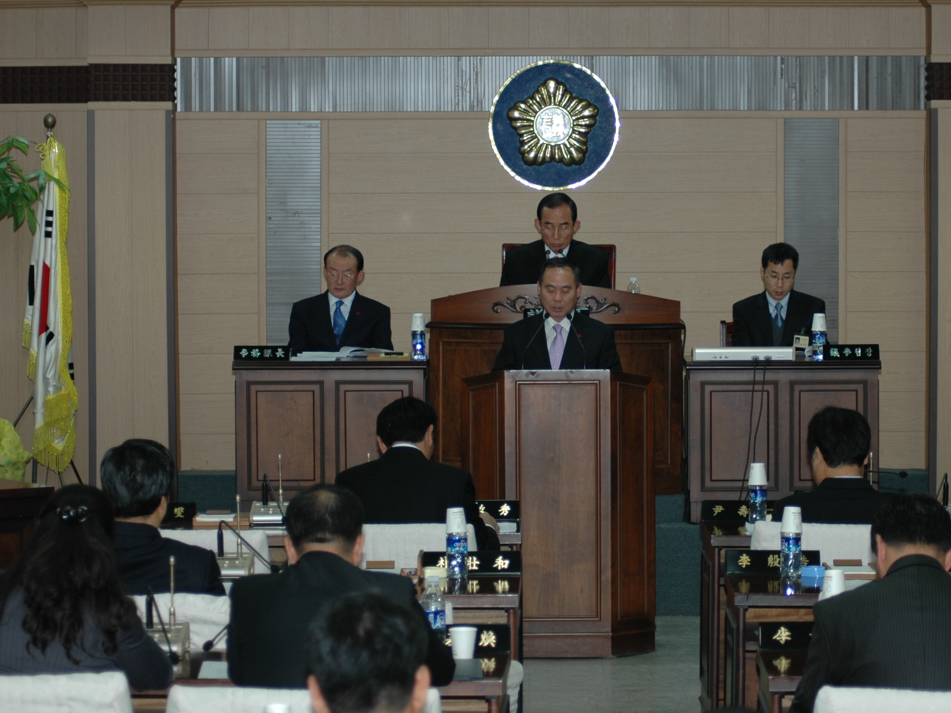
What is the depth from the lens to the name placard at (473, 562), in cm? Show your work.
Edges: (420, 563), (521, 562)
Real span parallel to the image plane ≈ 31.4 cm
Span in the image = √((521 − 420)² + (563 − 562)²) = 101 px
Focal length ≈ 3250 px
Distance from the camera = focal length × real span ÷ span in the image = 3250 × 31.4 ÷ 101 = 1010.4 cm
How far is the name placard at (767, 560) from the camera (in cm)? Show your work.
Edges: (726, 561), (821, 562)
Real span parallel to the image plane ≈ 29.9 cm
Span in the image = √((821 − 726)² + (562 − 561)²) = 95 px
Distance from the camera = focal length × real span ÷ span in the image = 3250 × 29.9 ÷ 95 = 1022.9 cm
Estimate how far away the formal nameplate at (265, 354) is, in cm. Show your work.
Edges: (233, 353), (289, 353)
Real span parallel to the image plane ≈ 25.9 cm
Span in the image = 289 − 233 = 56 px
Distance from the camera = focal length × real span ÷ span in the image = 3250 × 25.9 ÷ 56 = 1503.1 cm
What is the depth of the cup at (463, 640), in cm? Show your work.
Edges: (463, 625), (463, 659)
Real span parallel to the image plane ≈ 8.6 cm
Span in the image = 659 − 625 = 34 px
Distance from the camera = focal length × real span ÷ span in the image = 3250 × 8.6 ÷ 34 = 822.1 cm
